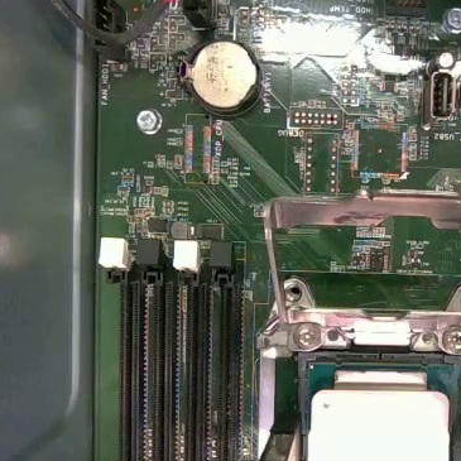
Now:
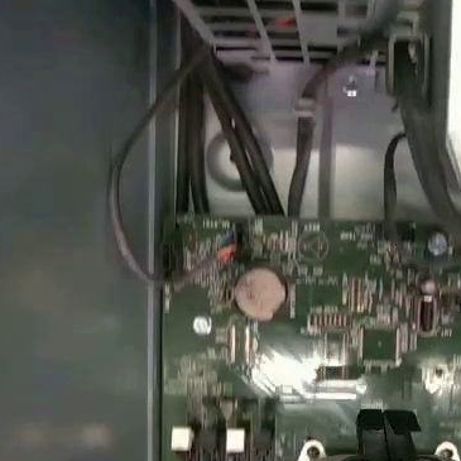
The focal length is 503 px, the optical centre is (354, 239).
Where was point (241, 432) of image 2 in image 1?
[194, 243]
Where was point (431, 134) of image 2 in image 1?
out of view
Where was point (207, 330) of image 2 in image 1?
[156, 128]
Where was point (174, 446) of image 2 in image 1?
[105, 264]
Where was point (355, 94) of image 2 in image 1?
out of view
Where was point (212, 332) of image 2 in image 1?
[163, 133]
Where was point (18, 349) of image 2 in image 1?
out of view
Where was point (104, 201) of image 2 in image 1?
out of view
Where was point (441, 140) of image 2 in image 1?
out of view
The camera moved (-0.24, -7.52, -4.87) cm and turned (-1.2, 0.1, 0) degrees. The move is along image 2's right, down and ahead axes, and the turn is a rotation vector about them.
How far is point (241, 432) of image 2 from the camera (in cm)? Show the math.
In image 1: (194, 243)
Lens distortion: small
Without the rotation = (194, 243) rotated by (1.2, -0.1, 0) degrees = (193, 232)
Parallax in y = 232 − 432 = -200 px
Pixels from centre = 232 − 239 = -7 px
Depth = (focal length × move down − pixels from centre × move ahead) ÷ parallax = (503 × (-7.52) − (-7) × (-4.87)) ÷ (-200) = (-3782.56 − 34.09) ÷ (-200) = -3816.65 ÷ (-200) = 19.1 cm
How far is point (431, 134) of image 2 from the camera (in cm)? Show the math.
In image 1: out of view, so can't triangulate
Depth ≈ 13.0 cm
